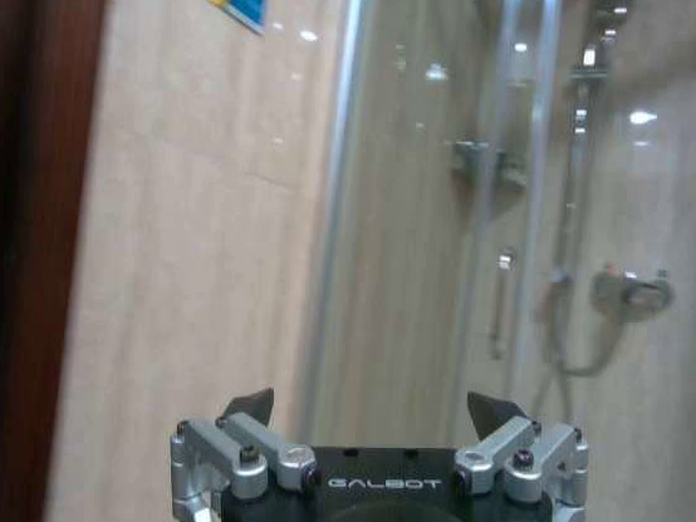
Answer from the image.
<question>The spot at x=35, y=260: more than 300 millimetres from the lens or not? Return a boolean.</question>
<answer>True</answer>
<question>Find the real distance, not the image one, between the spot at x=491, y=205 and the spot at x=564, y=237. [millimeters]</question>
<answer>324 millimetres</answer>
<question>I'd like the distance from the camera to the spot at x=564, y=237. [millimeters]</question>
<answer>992 millimetres</answer>
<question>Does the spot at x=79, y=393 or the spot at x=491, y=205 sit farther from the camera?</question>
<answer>The spot at x=491, y=205</answer>
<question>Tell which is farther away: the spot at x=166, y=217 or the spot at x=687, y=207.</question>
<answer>The spot at x=687, y=207</answer>
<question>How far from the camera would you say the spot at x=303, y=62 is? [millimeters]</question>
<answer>941 millimetres</answer>
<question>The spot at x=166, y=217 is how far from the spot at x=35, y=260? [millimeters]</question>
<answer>199 millimetres</answer>
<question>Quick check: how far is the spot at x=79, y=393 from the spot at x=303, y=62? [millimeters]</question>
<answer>659 millimetres</answer>
